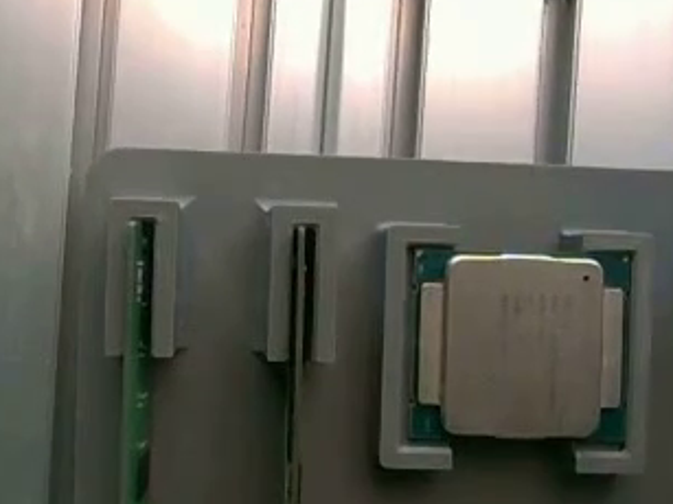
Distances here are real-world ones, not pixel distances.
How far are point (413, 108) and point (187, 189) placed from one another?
0.208ft

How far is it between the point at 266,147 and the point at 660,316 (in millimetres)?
109

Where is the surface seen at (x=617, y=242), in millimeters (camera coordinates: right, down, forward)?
(67, -2, 217)

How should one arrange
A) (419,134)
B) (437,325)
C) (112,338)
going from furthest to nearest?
1. (419,134)
2. (437,325)
3. (112,338)

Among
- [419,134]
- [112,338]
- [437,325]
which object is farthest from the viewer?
[419,134]

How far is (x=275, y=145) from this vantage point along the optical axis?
0.730ft

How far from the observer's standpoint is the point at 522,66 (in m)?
0.23

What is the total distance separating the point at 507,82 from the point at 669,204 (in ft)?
0.17

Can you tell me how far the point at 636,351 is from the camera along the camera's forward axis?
216mm

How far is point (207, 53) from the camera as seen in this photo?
0.22 m

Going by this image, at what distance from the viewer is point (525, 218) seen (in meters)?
0.23

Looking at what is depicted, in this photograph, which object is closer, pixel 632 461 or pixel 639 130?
pixel 632 461

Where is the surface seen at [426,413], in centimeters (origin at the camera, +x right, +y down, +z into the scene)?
(2.1, 3.8, 20.9)

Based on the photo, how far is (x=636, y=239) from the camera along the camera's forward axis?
0.713 feet

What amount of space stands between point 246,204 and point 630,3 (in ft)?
0.38

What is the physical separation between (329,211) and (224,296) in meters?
0.04

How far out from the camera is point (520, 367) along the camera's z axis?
0.21 meters

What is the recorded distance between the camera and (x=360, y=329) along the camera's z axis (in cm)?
21.5

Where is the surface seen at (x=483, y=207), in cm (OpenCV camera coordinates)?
(3.6, -1.1, 22.4)

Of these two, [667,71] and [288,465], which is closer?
[288,465]

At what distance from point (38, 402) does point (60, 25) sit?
0.10 metres

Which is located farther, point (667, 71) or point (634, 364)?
point (667, 71)

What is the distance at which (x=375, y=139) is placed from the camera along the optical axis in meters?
0.23
